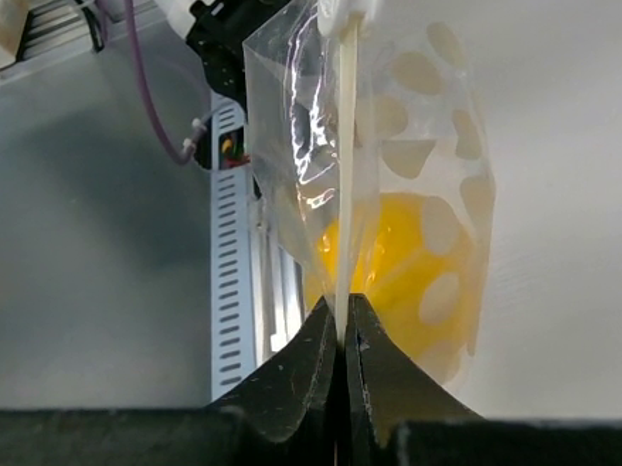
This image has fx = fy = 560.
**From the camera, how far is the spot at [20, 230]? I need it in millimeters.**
About 645 millimeters

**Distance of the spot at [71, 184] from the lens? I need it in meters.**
About 0.653 meters

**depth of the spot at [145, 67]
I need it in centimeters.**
About 72.2 centimeters

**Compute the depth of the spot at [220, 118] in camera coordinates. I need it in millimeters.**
About 617 millimeters

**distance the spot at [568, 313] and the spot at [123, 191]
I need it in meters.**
About 0.461 meters

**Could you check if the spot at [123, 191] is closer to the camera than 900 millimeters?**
Yes

